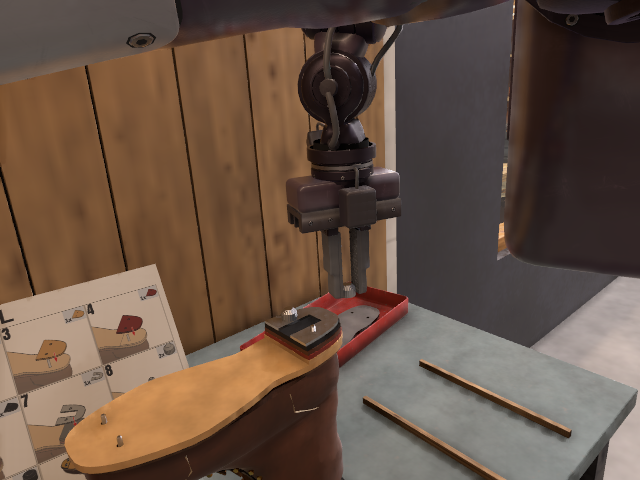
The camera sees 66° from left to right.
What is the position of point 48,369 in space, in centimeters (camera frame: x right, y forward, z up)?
(-35.3, 63.5, -16.8)

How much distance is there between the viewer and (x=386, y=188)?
19.55 inches

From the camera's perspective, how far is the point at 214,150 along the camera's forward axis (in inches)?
37.24

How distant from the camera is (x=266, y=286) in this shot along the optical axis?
1102 mm

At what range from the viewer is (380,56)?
1.500 feet

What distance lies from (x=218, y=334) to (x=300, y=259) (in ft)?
0.841

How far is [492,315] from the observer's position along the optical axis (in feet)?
6.493

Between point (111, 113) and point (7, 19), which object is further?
point (111, 113)

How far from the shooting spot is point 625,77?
19.7cm

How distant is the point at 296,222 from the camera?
1.625 ft

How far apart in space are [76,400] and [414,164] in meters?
1.091

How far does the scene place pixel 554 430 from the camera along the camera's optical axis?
0.724m

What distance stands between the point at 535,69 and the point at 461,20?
1395 millimetres

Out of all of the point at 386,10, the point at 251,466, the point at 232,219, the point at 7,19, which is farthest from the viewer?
the point at 232,219

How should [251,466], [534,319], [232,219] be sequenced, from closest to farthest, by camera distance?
[251,466], [232,219], [534,319]

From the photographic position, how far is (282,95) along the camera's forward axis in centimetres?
102.4

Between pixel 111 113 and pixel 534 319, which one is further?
pixel 534 319

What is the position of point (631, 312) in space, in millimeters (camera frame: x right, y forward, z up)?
(1634, 2563, -380)

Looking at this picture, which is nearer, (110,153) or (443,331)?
(110,153)

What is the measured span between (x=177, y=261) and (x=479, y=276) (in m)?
1.259

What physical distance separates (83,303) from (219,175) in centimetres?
38.2

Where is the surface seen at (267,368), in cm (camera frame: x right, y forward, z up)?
(-5.5, 51.5, -13.6)

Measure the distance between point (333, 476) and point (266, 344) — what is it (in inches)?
7.06
